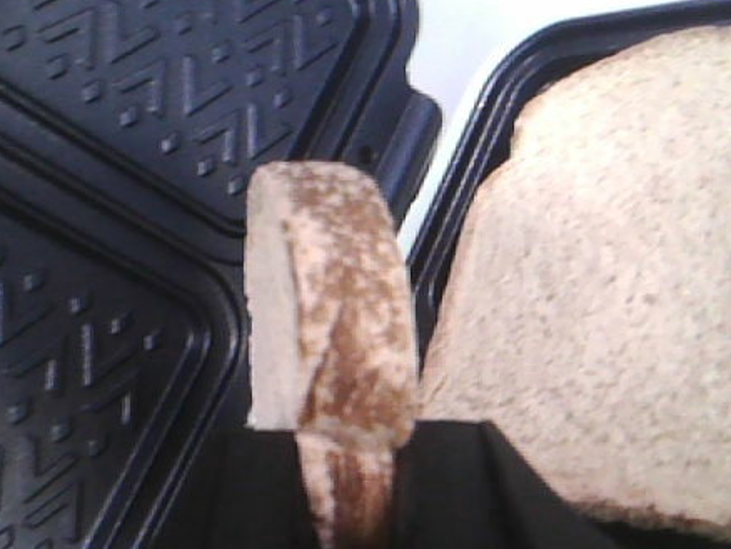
I need to know which is nearer the camera, the surface at column 129, row 319 or the surface at column 274, row 534.
a. the surface at column 129, row 319
b. the surface at column 274, row 534
Answer: b
Which is nearest the camera out of the surface at column 55, row 39 and the surface at column 653, row 334?
a. the surface at column 653, row 334
b. the surface at column 55, row 39
Answer: a
How far away does the surface at column 70, row 209 sit from the point where this was shot?
a. 44.1 centimetres
b. 23.2 centimetres
Answer: b
how far apart the surface at column 543, row 95 and the surface at column 55, row 39
a. 26.4 centimetres
b. 14.4 centimetres
Answer: b
Need depth of the surface at column 242, row 376 from the camera.
a. 39.5 centimetres
b. 16.9 centimetres
c. 25.8 centimetres
Answer: c
Check whether the distance from the camera to the surface at column 543, row 95 exceeds 10 centimetres.
a. No
b. Yes
Answer: b
